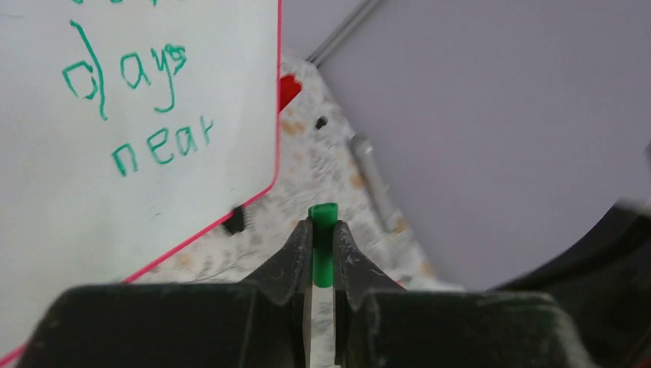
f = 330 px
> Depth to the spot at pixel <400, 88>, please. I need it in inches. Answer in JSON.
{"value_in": 30.0}
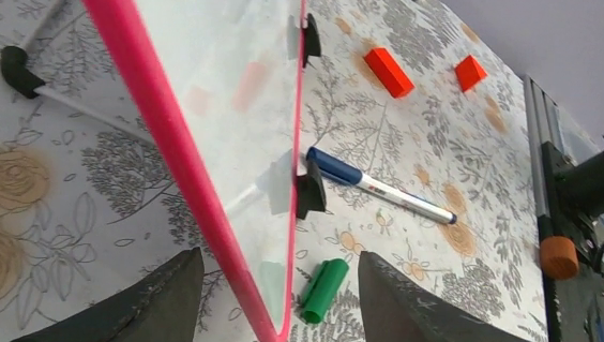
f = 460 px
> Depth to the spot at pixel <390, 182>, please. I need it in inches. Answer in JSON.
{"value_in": 13.9}
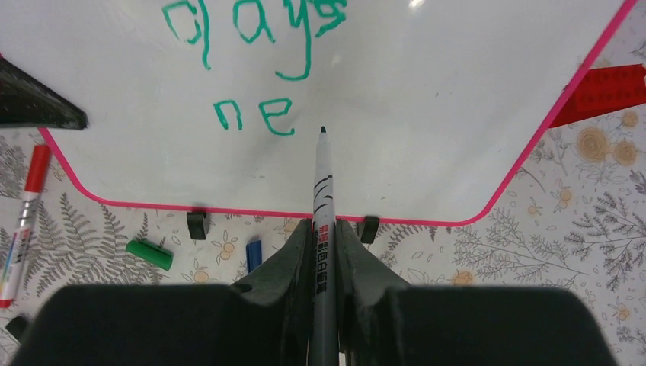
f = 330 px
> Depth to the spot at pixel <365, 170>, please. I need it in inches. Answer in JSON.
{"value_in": 10.1}
